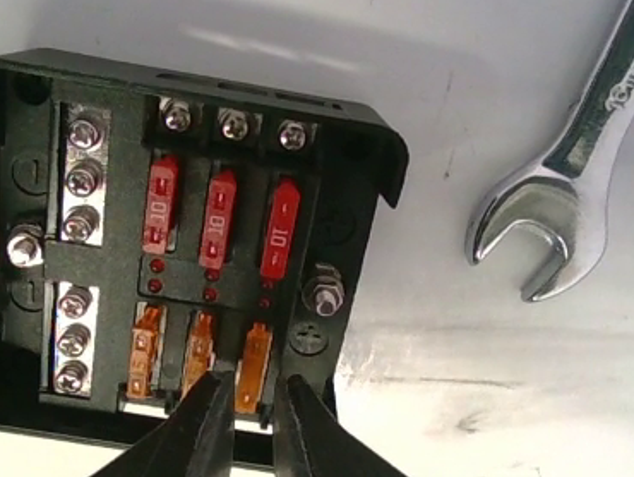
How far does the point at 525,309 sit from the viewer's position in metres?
0.18

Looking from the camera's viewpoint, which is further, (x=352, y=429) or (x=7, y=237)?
(x=352, y=429)

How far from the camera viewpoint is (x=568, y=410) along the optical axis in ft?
0.64

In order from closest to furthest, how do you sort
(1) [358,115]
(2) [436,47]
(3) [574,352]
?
(1) [358,115] < (2) [436,47] < (3) [574,352]

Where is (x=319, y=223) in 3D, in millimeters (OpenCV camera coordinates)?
(0, -3, 147)

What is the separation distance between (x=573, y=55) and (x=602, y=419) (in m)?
0.10

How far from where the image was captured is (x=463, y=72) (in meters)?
0.16

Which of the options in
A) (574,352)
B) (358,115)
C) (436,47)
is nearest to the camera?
(358,115)

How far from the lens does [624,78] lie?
162 millimetres

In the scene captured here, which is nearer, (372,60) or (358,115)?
(358,115)

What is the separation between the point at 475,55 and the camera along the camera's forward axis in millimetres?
161

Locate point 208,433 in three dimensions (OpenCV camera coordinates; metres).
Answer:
(-0.017, 0.030, 0.101)

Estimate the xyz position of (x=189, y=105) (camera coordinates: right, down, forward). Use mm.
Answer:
(-26, -26, 136)

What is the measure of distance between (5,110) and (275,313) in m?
0.07

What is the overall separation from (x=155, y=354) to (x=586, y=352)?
0.12 meters

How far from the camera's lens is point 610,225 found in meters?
0.18

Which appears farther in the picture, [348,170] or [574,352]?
[574,352]

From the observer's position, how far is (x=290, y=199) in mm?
136

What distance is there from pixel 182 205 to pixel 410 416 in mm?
96

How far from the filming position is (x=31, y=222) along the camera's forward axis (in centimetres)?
14.5

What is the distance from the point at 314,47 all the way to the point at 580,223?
0.254 ft

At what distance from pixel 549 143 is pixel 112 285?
0.11m

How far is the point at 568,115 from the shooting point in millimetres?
167
